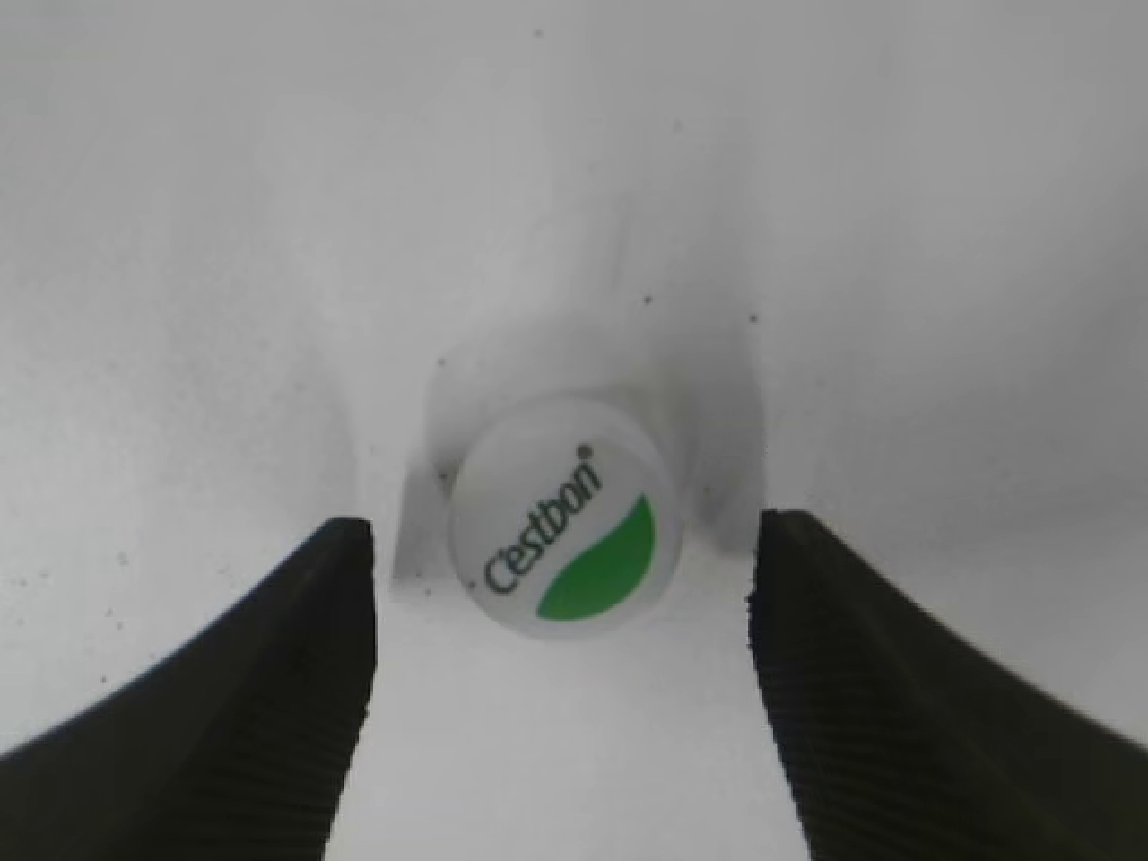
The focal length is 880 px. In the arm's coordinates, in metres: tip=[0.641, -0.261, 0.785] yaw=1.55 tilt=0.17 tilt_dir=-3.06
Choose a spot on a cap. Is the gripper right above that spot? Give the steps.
Cap: pixel (564, 531)
Where the gripper would land: (570, 582)
Offset right in the image ≈ -0.001 m
Offset up in the image ≈ 0.012 m
Image right, in the arm's axes = (cos(yaw), sin(yaw)) = (cos(1.55), sin(1.55)) = (0.021, 1.000)
Image up, in the arm's axes = (-sin(yaw), cos(yaw)) = (-1.000, 0.021)
Move = offset right × image right + offset up × image up = -0.001 × (0.021, 1.000) + 0.012 × (-1.000, 0.021) = (-0.012, -0.001) m
New position = tip + move = (0.641, -0.261) + (-0.012, -0.001) = (0.629, -0.262) m
Length of the move = √((-0.012)² + (-0.001)²) = 0.012 m
Lined up (within 0.02 m)? 0.012 < 0.02, so yes
